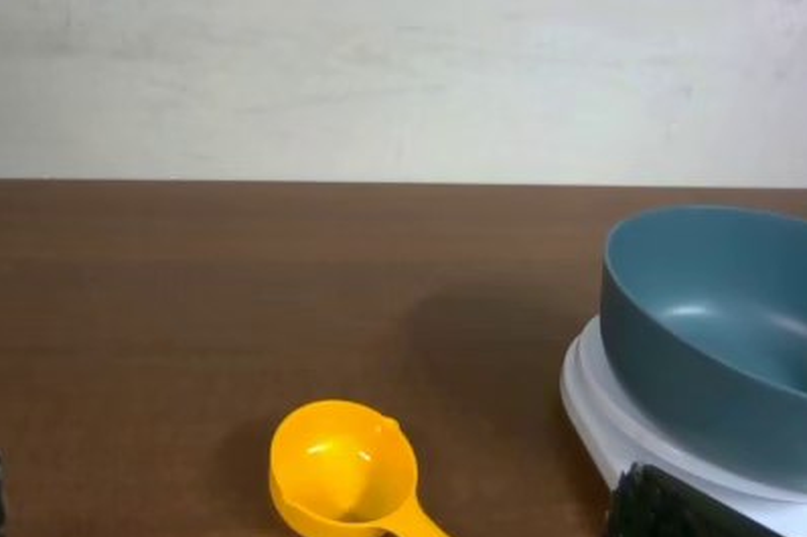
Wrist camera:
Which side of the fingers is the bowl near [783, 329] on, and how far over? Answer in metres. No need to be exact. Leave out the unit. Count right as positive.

+0.25

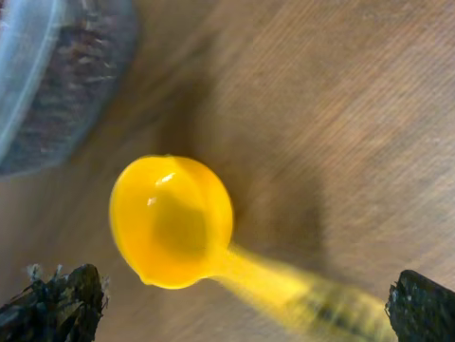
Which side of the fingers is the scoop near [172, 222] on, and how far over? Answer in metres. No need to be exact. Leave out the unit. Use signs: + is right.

-0.04

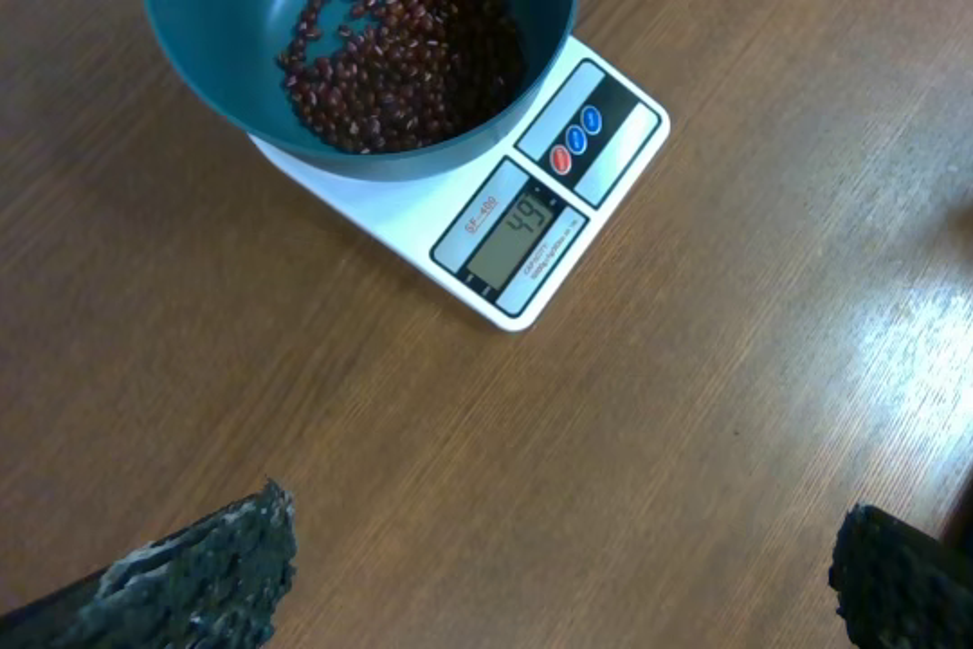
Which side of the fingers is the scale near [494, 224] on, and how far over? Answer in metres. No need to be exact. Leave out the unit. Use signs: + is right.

-0.04

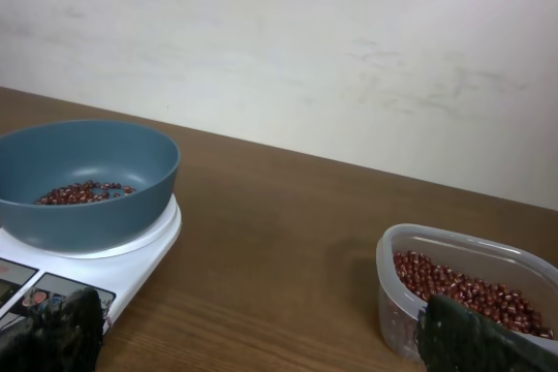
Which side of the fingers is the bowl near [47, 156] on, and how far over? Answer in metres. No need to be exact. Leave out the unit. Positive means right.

-0.23

